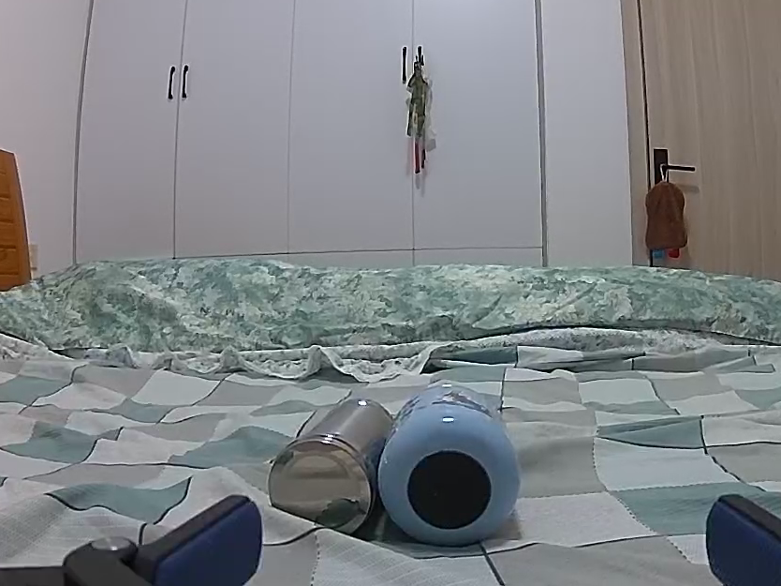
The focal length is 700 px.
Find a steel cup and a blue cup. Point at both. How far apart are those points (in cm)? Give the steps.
Steel cup: pixel (331, 479), depth: about 38.2 cm
Blue cup: pixel (449, 477), depth: about 37.3 cm
Offset in the image plane: about 6.8 cm
Depth offset = 38.2 - 37.3 = 0.9 cm
Distance = sqrt(offset in the image plane^2 + depth offset^2) = sqrt(6.8^2 + 0.9^2) = 6.9 cm
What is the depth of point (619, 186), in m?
2.260
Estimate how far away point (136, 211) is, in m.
2.210
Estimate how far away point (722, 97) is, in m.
2.254
